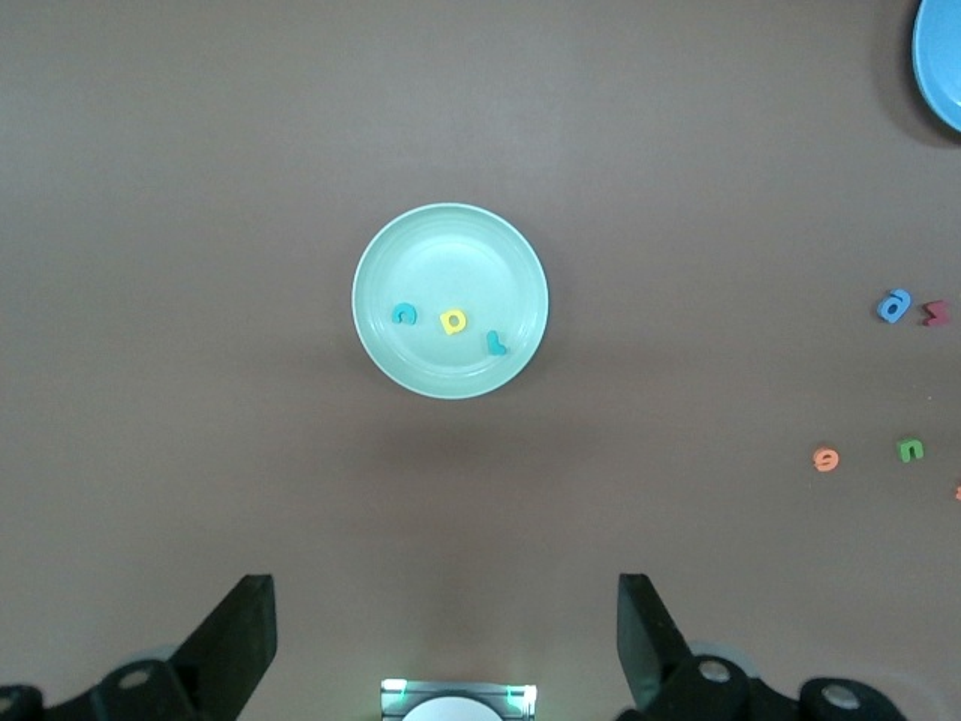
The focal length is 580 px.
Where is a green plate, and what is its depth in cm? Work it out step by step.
Location: (452, 301)
Edges: (352, 301), (548, 301)
Size in the image = 548 − 352 = 196 px
Physical size ≈ 19.8 cm
Depth = focal length × physical size ÷ size in the image = 580 × 19.8 ÷ 196 = 58.6 cm
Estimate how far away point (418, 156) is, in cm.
57.4
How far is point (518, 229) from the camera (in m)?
0.591
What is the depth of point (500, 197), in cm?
58.3
